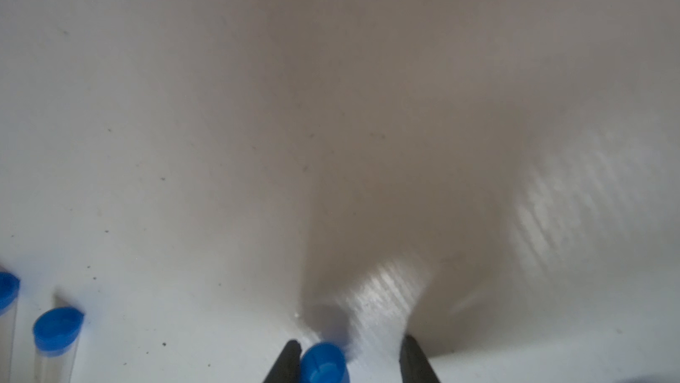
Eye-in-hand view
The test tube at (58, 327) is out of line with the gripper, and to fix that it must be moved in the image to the right.
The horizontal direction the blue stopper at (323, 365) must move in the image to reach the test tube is left.
